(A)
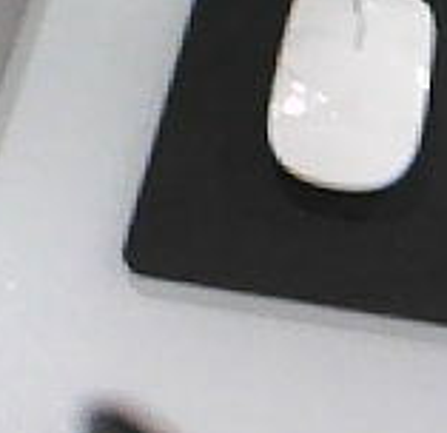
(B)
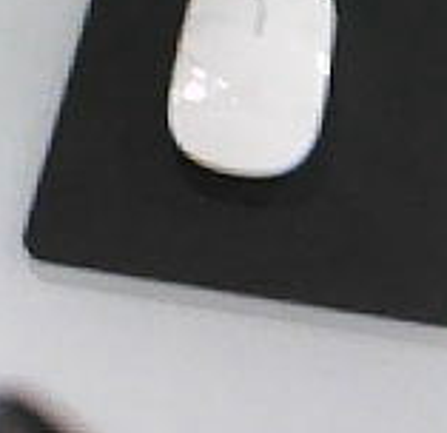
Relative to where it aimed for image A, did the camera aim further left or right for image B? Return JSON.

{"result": "right"}

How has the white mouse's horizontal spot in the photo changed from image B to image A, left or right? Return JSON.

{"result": "right"}

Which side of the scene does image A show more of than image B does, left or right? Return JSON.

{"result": "left"}

